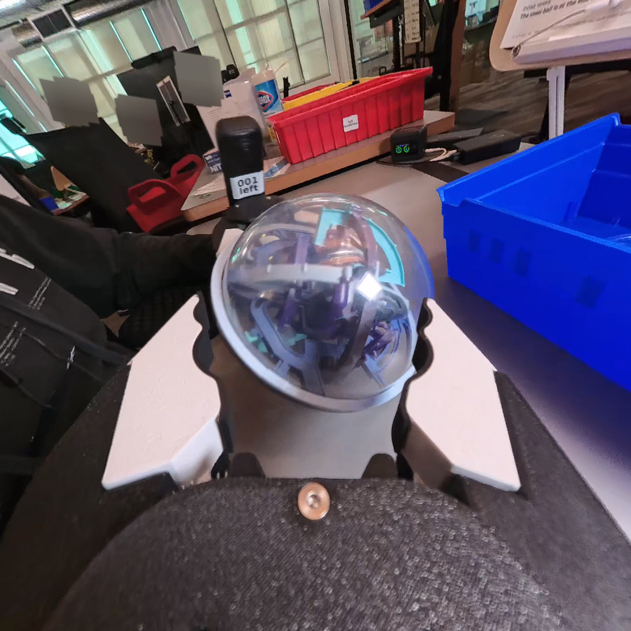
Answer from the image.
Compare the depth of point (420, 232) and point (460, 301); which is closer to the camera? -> That's point (460, 301).
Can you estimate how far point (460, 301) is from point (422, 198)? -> Roughly 27.9 centimeters.
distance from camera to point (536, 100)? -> That's 314.4 centimeters.
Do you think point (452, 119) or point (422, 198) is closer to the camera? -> point (422, 198)
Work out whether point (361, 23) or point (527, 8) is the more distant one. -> Farther: point (361, 23)
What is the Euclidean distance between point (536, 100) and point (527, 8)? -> roughly 426.7 centimeters
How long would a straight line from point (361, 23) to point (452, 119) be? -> Just about 587.0 centimeters.
